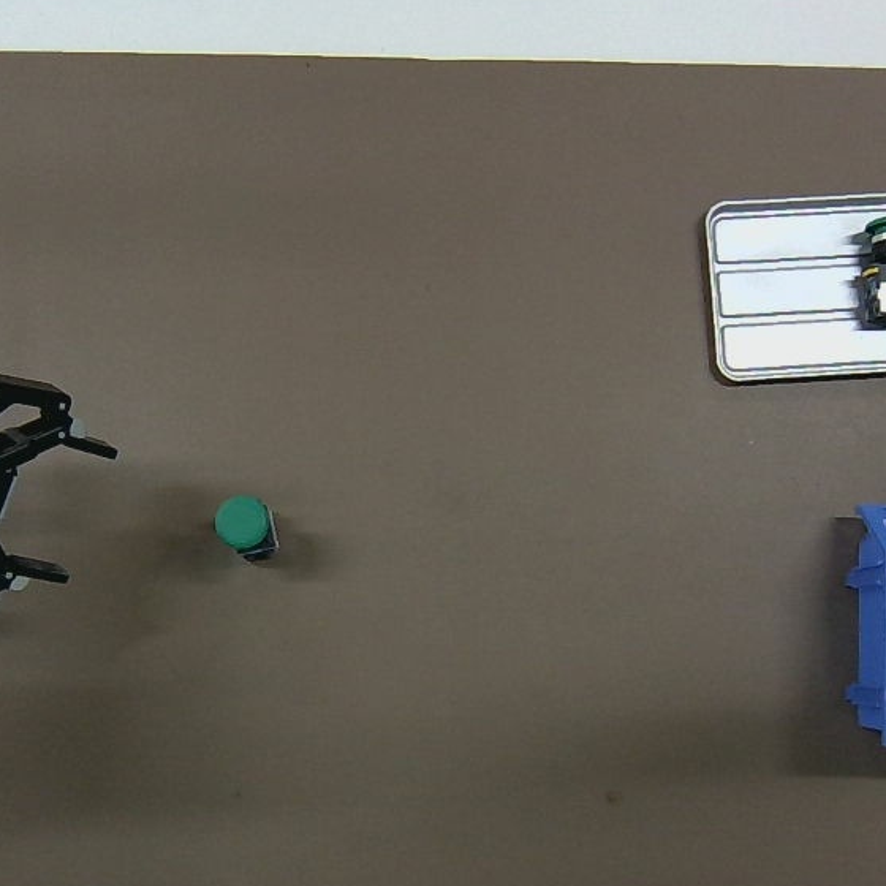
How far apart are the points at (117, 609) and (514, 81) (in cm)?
53.2
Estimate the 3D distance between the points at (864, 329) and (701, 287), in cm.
13.4
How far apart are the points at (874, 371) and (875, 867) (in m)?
0.39
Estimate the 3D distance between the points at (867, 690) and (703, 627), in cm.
12.7
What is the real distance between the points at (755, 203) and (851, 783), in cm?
46.9
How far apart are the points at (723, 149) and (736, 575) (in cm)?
34.8
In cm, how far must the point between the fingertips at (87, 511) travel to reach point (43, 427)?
6.7
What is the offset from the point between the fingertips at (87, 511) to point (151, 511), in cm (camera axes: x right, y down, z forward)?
1.7, -0.4, 10.6
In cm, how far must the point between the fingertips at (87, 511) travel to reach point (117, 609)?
12.5
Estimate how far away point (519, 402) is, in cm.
86.6
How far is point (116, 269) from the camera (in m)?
0.88
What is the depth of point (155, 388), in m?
0.87
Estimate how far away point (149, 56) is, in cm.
88.7
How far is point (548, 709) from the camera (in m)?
0.84
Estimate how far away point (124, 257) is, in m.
0.88
